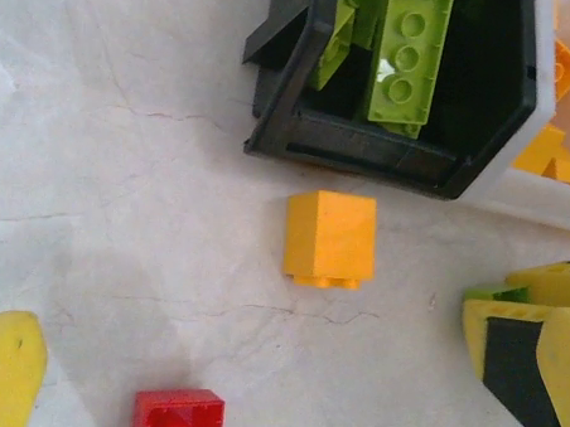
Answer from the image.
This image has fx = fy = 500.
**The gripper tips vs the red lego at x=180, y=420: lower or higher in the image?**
Higher.

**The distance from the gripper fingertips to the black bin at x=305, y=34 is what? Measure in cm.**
12.0

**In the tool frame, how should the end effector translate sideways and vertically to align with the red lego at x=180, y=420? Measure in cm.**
left 4.1 and down 10.4

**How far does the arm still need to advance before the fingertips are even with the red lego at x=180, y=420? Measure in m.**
0.056

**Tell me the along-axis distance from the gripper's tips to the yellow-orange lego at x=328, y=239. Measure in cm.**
11.3

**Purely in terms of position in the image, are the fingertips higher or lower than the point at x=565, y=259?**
Lower.

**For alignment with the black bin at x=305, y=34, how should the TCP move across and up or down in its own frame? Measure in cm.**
right 0.7 and up 3.0

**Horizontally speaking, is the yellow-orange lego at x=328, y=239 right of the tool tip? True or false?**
True.

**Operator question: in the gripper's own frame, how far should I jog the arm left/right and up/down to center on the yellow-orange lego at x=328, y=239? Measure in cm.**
right 1.8 and down 6.1

